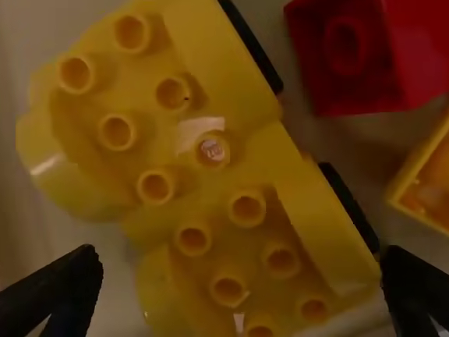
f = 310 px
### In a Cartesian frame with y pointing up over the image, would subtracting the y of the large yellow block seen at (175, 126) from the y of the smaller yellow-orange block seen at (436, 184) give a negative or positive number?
Negative

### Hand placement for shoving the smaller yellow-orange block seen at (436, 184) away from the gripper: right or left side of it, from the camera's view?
Left

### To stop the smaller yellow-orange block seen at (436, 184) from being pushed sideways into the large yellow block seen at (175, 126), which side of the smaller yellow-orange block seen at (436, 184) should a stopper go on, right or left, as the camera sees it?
Left

